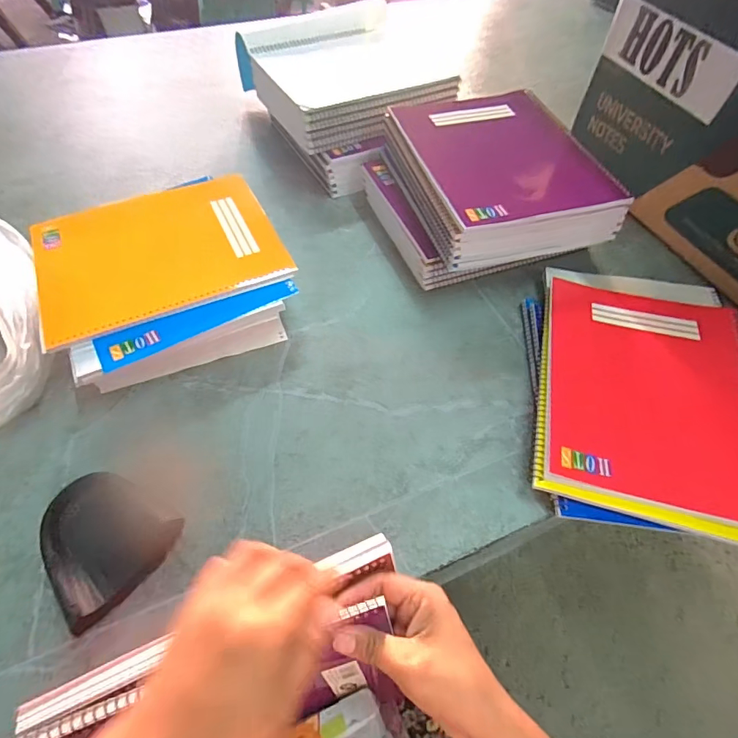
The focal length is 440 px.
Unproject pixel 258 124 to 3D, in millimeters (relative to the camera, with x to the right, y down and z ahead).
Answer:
(-201, -442, 800)

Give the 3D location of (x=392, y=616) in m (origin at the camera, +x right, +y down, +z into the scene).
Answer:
(0.016, 0.174, 0.311)

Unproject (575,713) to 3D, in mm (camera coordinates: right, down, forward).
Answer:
(476, 795, 1020)

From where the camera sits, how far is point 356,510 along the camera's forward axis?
0.393 metres

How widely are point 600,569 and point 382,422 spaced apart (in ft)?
3.405

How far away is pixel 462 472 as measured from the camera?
41.6cm

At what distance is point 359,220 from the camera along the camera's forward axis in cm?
63.6

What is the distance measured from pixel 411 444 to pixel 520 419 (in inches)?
4.58

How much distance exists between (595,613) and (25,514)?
123.1cm

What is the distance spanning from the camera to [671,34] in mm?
538

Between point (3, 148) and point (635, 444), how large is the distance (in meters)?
1.029

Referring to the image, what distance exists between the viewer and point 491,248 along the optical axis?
48.2 cm

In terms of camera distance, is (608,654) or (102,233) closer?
(102,233)

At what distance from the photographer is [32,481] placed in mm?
403

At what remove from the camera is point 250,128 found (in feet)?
2.619

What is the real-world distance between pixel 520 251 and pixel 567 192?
0.139m

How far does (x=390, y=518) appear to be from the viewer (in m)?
0.389

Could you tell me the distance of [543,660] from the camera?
1085mm

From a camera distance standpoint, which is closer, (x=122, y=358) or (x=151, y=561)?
(x=151, y=561)

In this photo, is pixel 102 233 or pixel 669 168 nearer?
pixel 102 233

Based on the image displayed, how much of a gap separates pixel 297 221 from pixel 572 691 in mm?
1195

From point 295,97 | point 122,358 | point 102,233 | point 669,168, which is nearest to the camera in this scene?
point 122,358

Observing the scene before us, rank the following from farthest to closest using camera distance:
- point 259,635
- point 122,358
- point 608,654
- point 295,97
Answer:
1. point 608,654
2. point 295,97
3. point 122,358
4. point 259,635
